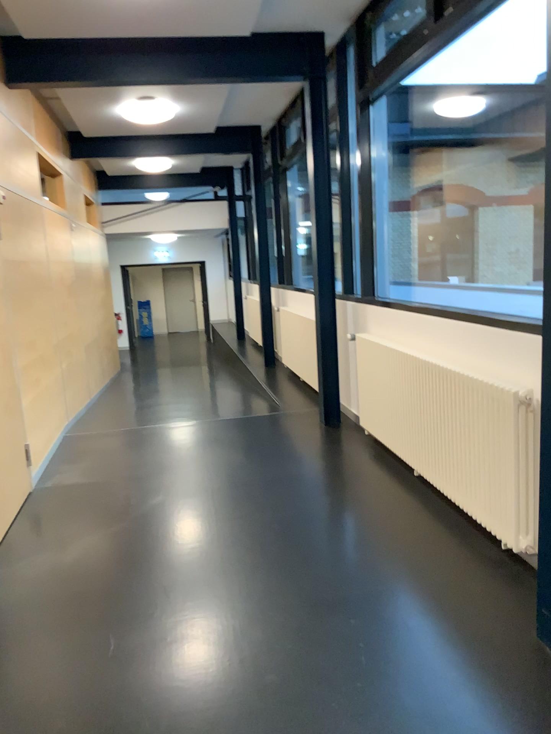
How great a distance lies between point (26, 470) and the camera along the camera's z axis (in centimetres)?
398

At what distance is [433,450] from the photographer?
347 centimetres

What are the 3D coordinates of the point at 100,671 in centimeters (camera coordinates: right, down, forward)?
(-63, 114, 222)

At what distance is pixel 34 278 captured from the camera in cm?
471

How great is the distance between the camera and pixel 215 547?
312 cm

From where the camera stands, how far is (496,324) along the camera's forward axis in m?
2.95

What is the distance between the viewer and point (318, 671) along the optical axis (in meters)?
2.13

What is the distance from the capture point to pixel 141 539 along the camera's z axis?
10.7 ft

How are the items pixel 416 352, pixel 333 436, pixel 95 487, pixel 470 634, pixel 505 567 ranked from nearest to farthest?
pixel 470 634, pixel 505 567, pixel 416 352, pixel 95 487, pixel 333 436

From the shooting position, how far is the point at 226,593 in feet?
8.78

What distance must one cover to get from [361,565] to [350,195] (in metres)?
3.16

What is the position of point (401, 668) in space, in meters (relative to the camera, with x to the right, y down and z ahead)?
(0.44, 1.08, 2.12)

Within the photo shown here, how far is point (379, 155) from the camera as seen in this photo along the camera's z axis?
482cm

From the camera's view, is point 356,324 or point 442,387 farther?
point 356,324

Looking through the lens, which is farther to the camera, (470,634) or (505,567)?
(505,567)

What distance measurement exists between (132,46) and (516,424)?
11.8 ft

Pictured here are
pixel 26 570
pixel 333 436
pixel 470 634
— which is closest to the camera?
pixel 470 634

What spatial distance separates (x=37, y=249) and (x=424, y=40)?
10.5ft

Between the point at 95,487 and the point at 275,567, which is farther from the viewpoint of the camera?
the point at 95,487

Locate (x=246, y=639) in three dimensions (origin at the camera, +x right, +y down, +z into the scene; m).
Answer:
(-0.11, 1.07, 2.34)

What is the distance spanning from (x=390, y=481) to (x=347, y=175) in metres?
2.55

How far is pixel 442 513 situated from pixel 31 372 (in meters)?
2.98

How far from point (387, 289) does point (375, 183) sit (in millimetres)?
844
